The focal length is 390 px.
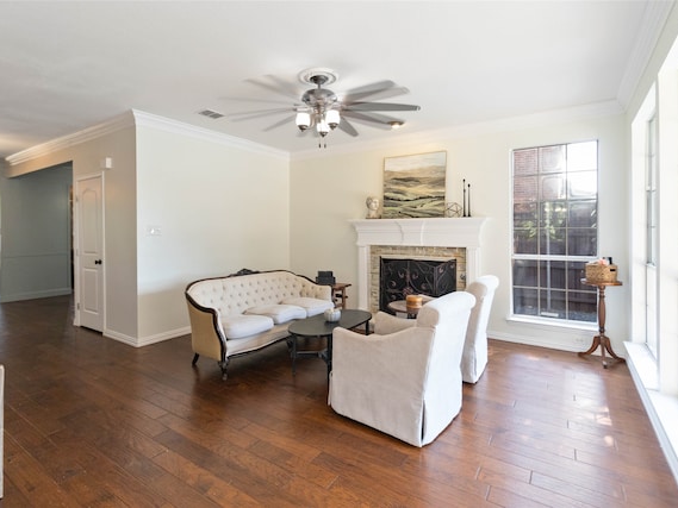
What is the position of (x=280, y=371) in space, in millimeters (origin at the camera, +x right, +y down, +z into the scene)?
(-574, 1154, 3759)

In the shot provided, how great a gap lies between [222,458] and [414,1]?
9.87 ft

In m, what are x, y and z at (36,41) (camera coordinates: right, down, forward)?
(-2.20, -1.55, 2.72)

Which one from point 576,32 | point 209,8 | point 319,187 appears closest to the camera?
point 209,8

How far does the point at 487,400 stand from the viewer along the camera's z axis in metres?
3.15

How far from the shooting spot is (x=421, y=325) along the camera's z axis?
2.41m

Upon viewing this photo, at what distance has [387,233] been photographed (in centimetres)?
558

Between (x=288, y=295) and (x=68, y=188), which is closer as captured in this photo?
(x=288, y=295)

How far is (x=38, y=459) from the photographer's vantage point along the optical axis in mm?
2239

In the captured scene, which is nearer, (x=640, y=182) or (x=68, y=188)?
(x=640, y=182)

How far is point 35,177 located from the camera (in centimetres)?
730

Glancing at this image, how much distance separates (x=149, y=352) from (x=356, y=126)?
3.75 meters

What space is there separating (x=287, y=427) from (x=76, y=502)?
4.06 feet

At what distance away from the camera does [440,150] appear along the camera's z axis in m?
5.26

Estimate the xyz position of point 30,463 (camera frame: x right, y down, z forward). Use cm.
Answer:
(-182, 123, 220)

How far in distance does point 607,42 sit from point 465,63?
0.99 m

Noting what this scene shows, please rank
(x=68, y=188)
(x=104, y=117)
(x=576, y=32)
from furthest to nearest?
(x=68, y=188)
(x=104, y=117)
(x=576, y=32)

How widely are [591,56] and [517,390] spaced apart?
2.80 m

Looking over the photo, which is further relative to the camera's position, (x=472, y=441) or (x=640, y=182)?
(x=640, y=182)

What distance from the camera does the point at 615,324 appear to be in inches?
170

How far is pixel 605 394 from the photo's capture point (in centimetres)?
328

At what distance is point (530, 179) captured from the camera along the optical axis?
477 centimetres

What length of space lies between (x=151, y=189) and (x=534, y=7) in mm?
4159
